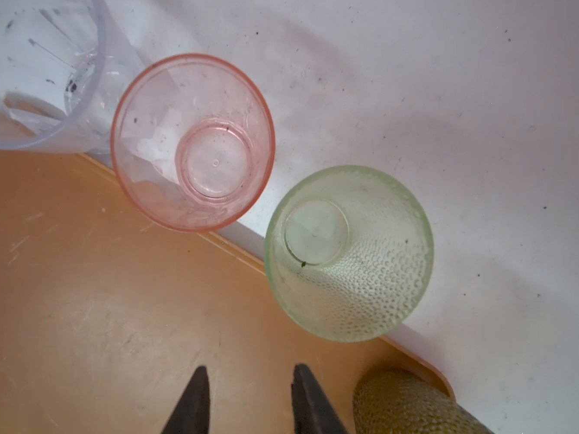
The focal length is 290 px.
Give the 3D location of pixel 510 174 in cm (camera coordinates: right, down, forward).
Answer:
(14.5, -2.7, 22.1)

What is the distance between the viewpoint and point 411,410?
170mm

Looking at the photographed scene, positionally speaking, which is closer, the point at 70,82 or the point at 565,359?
the point at 70,82

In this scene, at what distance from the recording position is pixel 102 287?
192 millimetres

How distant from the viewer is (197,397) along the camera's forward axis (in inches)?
2.95

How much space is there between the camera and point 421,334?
0.22 metres

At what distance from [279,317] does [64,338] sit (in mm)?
158

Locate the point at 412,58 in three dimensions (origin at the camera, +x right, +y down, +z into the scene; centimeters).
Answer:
(7.9, -9.9, 20.8)

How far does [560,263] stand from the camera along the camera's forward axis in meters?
0.23

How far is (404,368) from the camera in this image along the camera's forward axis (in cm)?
21.8

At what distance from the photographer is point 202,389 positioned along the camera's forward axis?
0.08m

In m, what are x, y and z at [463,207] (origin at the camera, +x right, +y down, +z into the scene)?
(0.115, -0.006, 0.219)

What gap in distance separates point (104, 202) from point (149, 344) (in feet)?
0.33

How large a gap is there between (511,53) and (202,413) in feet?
0.86

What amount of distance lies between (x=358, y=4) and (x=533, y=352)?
0.25m

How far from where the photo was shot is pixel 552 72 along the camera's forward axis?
21.9cm

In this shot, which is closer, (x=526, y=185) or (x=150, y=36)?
(x=150, y=36)

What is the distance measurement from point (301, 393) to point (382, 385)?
14.2 centimetres

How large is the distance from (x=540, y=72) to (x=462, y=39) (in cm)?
5.4

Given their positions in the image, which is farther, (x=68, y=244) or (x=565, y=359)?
(x=565, y=359)

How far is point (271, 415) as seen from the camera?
0.21 m
